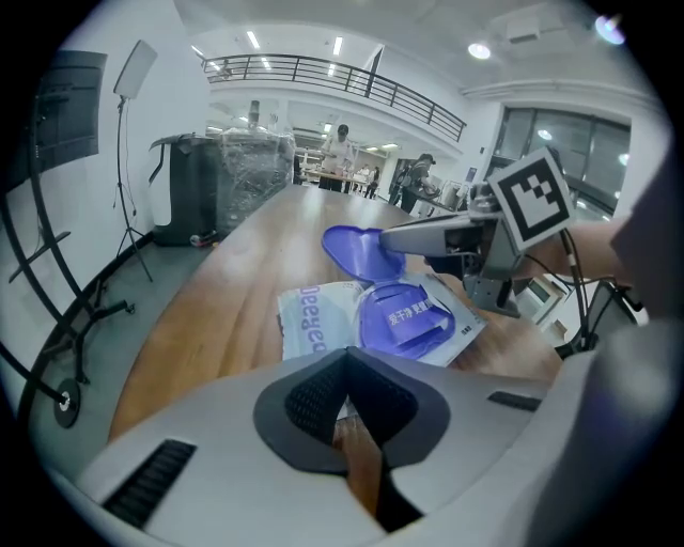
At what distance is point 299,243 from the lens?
0.797 ft

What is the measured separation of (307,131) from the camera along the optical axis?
414.0 cm

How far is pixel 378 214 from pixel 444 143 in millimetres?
5753

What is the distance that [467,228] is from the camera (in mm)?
117

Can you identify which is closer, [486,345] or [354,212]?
[486,345]

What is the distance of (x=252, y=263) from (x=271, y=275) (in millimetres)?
33

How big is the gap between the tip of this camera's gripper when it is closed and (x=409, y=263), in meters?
0.22

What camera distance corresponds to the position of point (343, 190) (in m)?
2.36

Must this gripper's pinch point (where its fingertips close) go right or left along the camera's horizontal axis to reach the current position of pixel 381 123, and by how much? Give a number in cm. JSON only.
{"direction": "right", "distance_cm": 98.6}

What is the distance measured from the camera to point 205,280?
13.6 centimetres

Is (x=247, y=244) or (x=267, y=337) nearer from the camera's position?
(x=267, y=337)

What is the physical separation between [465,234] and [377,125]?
529.8cm

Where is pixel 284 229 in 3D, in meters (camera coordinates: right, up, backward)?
(-0.105, 0.076, -0.272)

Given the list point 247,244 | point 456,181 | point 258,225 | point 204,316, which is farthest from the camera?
point 456,181

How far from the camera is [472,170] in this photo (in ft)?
11.88

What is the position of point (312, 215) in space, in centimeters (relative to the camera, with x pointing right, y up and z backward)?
(-7.3, 13.4, -36.6)

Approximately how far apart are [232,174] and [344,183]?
1748mm

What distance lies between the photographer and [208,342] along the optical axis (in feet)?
0.30

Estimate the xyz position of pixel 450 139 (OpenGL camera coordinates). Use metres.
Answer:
(3.305, 4.099, -3.579)

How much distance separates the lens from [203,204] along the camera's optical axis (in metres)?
1.11

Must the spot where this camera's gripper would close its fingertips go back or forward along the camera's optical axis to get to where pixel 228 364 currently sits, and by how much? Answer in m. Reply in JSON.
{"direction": "back", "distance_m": 0.023}

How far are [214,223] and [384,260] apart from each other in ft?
5.80

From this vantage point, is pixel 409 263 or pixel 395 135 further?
pixel 395 135

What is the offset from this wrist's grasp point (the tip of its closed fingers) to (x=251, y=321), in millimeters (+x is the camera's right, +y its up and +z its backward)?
(-84, 12, -10)

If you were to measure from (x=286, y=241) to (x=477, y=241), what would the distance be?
0.780 ft

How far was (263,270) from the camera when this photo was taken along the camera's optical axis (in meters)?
0.17

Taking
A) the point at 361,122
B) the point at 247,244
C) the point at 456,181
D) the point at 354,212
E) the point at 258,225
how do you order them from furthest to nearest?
the point at 456,181 → the point at 361,122 → the point at 354,212 → the point at 258,225 → the point at 247,244
